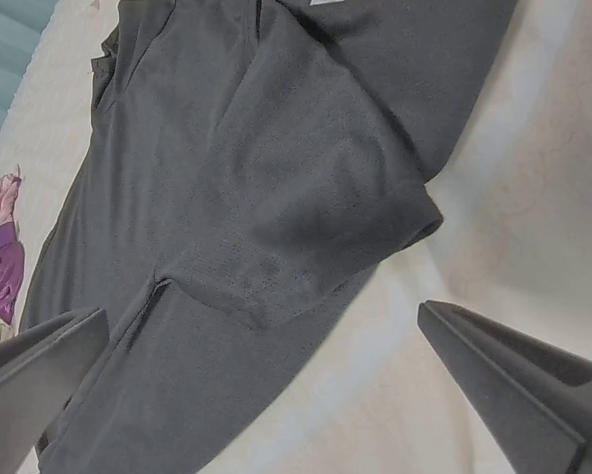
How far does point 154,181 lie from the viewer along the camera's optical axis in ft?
0.79

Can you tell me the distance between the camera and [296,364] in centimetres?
15.6

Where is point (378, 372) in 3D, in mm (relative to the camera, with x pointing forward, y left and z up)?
(139, -34, -55)

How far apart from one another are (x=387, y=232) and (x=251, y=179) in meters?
0.07

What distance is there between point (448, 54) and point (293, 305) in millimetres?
124

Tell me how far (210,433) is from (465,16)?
0.786ft

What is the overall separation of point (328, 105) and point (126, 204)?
0.655ft

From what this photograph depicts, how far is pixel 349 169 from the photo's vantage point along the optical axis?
0.433 feet

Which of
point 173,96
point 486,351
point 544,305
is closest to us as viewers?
point 486,351

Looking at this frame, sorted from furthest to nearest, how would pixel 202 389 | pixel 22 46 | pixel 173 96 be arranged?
pixel 22 46 → pixel 173 96 → pixel 202 389

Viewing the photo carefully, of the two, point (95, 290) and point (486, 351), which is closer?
point (486, 351)

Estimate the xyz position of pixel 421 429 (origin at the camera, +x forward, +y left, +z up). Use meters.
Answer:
(0.128, -0.049, -0.076)

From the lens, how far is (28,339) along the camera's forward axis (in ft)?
0.21

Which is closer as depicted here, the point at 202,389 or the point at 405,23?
the point at 405,23

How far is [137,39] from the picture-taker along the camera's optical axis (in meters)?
0.27

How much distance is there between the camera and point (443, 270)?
0.13m

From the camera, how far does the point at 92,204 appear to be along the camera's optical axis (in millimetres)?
298

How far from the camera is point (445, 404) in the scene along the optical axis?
124mm

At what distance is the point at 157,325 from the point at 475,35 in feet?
0.78

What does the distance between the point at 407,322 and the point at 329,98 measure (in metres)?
0.10

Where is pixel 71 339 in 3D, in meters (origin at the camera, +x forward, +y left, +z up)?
(0.075, 0.054, -0.029)

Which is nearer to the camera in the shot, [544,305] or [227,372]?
[544,305]

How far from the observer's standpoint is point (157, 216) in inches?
9.14
